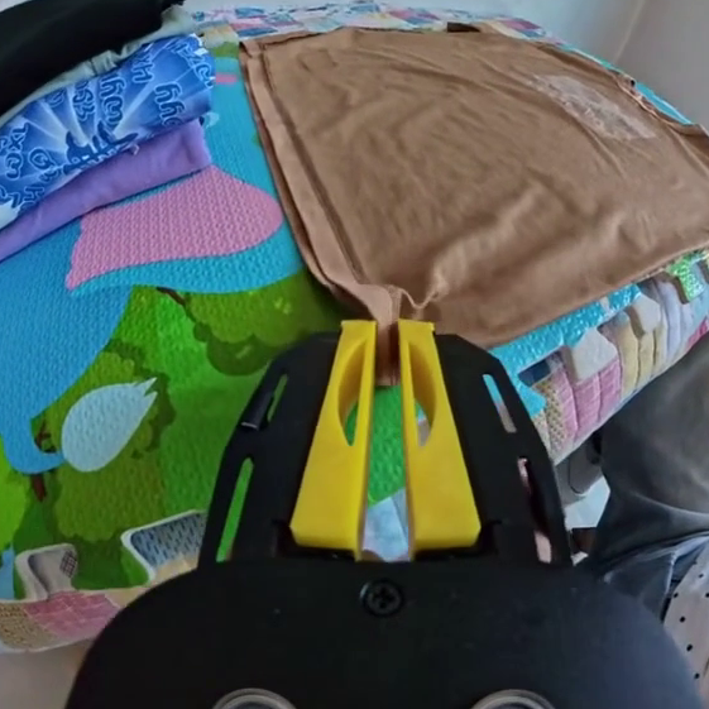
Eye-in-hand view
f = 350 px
What distance is the spot at (690, 252) from the camera at?
a. 4.5 inches b. 9.4 inches c. 19.9 inches
b. 9.4 inches
In terms of depth, which comes first from the camera: the spot at (448, 115) or the spot at (670, 358)?
a. the spot at (670, 358) b. the spot at (448, 115)
a. the spot at (670, 358)
Work out which of the spot at (645, 348) and the spot at (71, 298) is closer to the camera.
a. the spot at (71, 298) b. the spot at (645, 348)
a. the spot at (71, 298)
Does the camera see the spot at (482, 424) from a shorter distance than the spot at (113, 257)?
a. No b. Yes
b. Yes
Any idea how far the spot at (670, 358) is from the spot at (448, 115)?
a. 22.4 inches b. 35.7 inches c. 14.0 inches d. 57.1 inches
c. 14.0 inches
Estimate the real-world distance between the spot at (482, 424) and the spot at (113, 257).
a. 10.4 inches b. 48.7 inches c. 105.5 inches d. 22.5 inches
a. 10.4 inches
Not the pixel distance, the real one: how far is the spot at (690, 252) from the spot at (645, 348)?
a. 3.2 inches b. 4.8 inches c. 10.9 inches d. 7.2 inches
b. 4.8 inches
